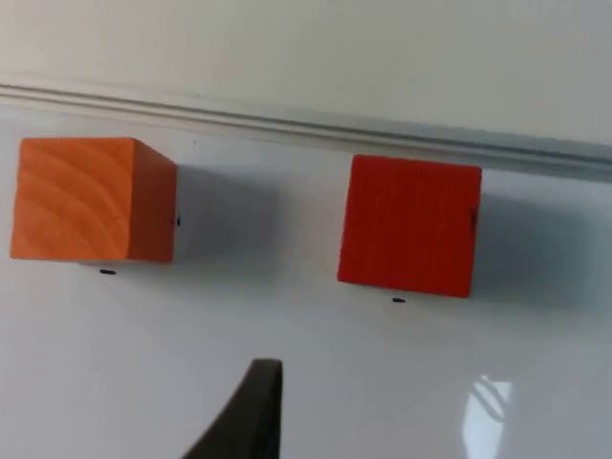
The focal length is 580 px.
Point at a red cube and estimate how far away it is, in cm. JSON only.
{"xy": [411, 225], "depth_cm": 20.3}
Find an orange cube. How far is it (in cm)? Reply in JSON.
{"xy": [91, 200], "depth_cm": 21.9}
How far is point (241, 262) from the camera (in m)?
0.265
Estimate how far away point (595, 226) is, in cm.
24.6
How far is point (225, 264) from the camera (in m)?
0.266
